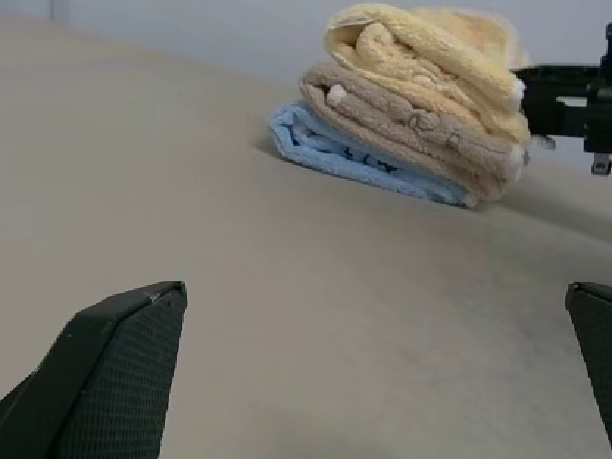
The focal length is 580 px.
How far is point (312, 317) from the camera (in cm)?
22.2
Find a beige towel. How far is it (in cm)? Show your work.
Location: (449, 61)
Edges: (335, 16), (522, 86)
Span in pixels = sqrt((522 - 335)^2 + (86 - 16)^2) = 200 px
True span ≈ 12.4 cm
Depth = focal length * true span / span in pixels = 580 * 12.4 / 200 = 36.0 cm
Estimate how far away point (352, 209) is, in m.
0.34
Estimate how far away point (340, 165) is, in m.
0.39
